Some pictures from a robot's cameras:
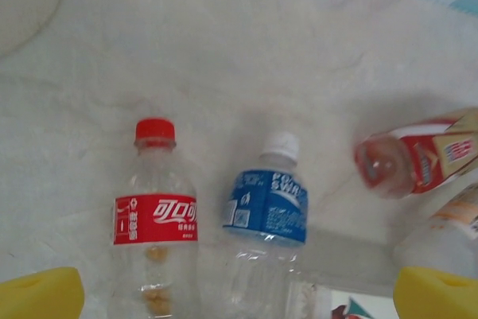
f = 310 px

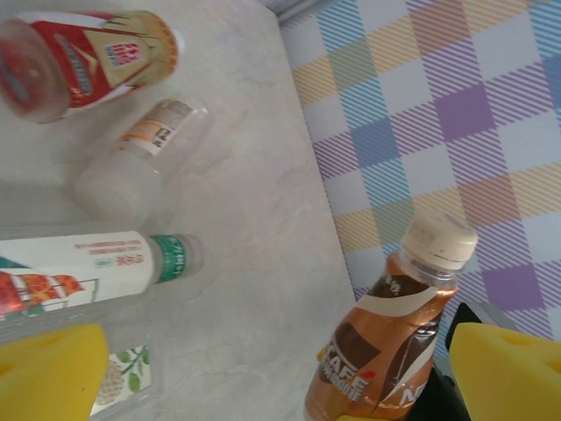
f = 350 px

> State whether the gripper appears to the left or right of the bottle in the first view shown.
Right.
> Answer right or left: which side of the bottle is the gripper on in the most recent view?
Left.
